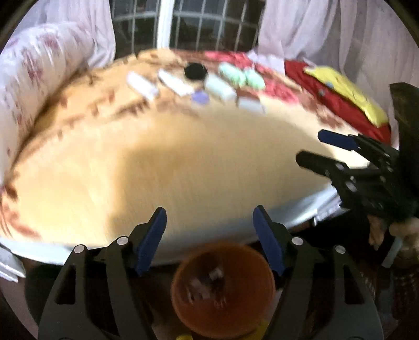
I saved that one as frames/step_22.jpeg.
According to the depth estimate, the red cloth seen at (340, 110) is 427 millimeters from the camera.
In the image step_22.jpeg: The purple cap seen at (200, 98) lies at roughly 294 millimeters from the camera.
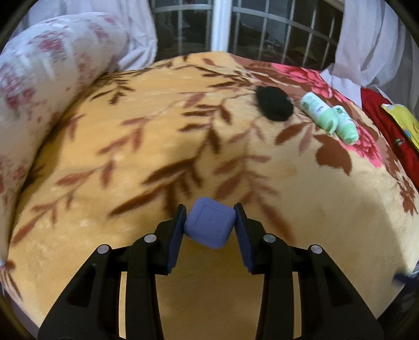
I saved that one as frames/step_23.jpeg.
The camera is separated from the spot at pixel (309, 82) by 404 millimeters.
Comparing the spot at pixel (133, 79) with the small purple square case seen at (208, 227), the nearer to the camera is the small purple square case seen at (208, 227).
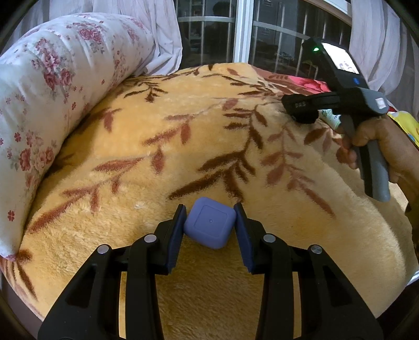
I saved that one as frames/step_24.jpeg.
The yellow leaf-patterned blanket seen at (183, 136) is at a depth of 210 millimeters.
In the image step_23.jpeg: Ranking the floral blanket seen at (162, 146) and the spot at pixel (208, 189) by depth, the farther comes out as the floral blanket seen at (162, 146).
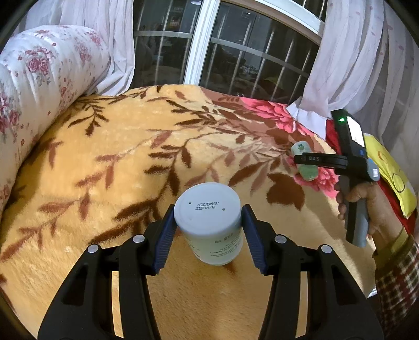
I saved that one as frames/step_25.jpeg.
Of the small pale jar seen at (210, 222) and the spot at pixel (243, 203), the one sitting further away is the spot at pixel (243, 203).
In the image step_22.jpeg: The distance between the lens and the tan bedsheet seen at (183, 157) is 170 millimeters.
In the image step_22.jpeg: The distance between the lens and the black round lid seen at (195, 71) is 344 millimeters.
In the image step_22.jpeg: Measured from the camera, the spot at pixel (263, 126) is 238 millimeters away.
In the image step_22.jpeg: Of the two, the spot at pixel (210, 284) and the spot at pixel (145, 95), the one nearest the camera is the spot at pixel (145, 95).
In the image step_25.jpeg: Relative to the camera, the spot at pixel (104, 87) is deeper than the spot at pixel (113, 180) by 174 millimeters.
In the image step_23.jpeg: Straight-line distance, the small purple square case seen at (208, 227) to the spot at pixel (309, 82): 557 millimeters.
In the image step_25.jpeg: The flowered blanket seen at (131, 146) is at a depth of 258 millimeters.
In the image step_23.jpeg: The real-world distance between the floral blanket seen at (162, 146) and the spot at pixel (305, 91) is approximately 420 millimeters.
